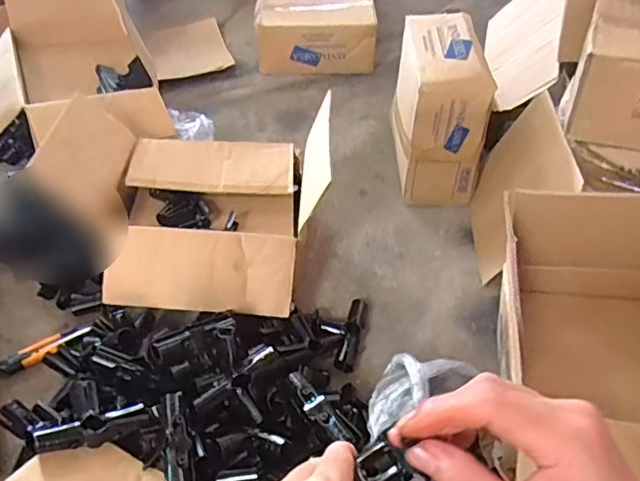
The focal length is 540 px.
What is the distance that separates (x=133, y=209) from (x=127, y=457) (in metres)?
0.496

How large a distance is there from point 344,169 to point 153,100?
1.495 feet

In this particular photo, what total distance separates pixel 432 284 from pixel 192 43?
3.543 feet

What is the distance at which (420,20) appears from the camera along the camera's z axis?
1207 millimetres

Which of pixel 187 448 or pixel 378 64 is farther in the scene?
pixel 378 64

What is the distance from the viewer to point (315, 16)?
61.75 inches

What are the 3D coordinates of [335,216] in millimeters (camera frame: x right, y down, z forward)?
(34, -51, 1154)

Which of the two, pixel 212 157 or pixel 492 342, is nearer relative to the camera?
pixel 492 342

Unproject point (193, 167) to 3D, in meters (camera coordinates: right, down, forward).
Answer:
(-0.248, -0.144, 1.067)

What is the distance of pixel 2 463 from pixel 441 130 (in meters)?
0.892

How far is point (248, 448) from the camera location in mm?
674

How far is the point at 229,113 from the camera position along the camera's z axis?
1.471 m

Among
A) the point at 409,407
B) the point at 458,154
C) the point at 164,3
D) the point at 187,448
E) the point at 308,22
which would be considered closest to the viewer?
the point at 187,448

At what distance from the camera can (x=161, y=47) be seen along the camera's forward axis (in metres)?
1.603

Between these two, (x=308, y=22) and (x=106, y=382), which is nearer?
(x=106, y=382)

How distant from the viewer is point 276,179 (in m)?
1.053

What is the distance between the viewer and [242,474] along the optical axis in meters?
0.643

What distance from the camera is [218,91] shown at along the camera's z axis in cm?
152.6

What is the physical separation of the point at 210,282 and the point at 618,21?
81.6cm

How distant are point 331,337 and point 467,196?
46.3 centimetres

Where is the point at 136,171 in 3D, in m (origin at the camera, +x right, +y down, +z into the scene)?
(-0.347, -0.129, 1.021)

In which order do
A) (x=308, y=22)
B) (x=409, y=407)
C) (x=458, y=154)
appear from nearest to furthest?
(x=409, y=407) < (x=458, y=154) < (x=308, y=22)

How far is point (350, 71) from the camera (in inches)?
61.71
